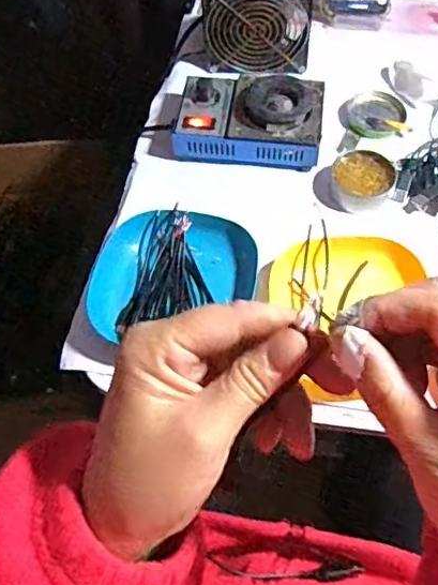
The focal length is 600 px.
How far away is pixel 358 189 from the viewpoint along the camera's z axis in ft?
1.894

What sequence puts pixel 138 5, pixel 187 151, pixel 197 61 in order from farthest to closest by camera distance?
pixel 138 5, pixel 197 61, pixel 187 151

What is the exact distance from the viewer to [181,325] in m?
0.256

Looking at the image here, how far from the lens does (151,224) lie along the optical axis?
1.836ft

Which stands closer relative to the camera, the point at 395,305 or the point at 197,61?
the point at 395,305

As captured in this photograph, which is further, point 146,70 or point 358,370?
point 146,70

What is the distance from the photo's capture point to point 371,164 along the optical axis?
58.8 cm

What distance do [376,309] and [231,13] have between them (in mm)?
503

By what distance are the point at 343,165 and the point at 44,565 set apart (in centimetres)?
44.9

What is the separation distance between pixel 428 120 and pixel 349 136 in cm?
8.9

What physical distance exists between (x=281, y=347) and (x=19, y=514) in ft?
0.419

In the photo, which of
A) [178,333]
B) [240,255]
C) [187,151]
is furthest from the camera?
[187,151]

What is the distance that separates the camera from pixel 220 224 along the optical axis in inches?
21.87

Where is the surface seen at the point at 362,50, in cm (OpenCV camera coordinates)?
(17.5, -29.6, 70.0)

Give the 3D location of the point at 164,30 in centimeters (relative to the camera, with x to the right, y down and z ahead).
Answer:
(-8.2, -39.3, 87.7)

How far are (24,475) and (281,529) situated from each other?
0.876ft

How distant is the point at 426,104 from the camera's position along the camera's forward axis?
0.640 meters

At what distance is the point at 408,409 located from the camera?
0.227 m

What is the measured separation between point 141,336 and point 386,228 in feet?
1.253

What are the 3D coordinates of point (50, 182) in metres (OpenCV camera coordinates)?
(-0.296, -0.196, 1.079)

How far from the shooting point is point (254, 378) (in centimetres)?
25.3

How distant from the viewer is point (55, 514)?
0.258 m

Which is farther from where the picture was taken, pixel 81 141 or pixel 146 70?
pixel 81 141
